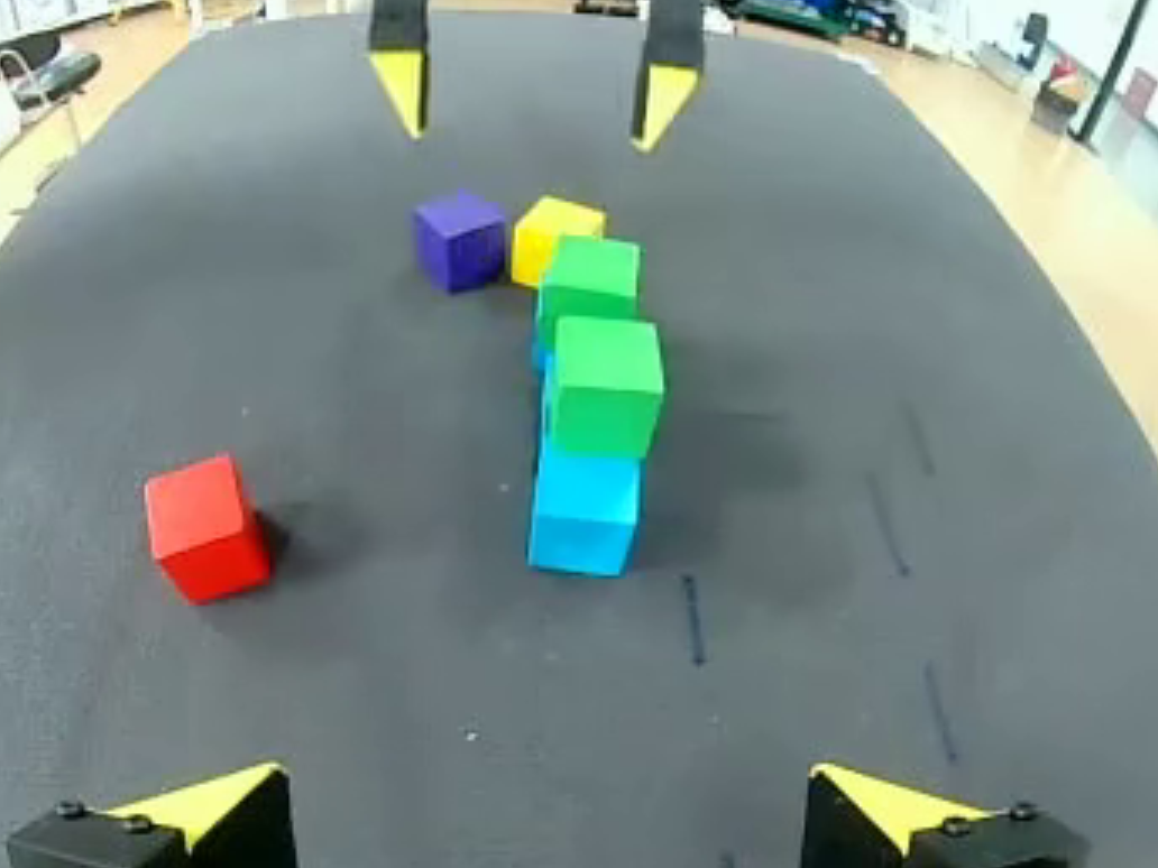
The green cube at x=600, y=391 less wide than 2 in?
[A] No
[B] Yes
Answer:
[B] Yes
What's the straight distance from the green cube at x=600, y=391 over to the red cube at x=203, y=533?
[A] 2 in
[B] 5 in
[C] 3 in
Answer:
[B] 5 in
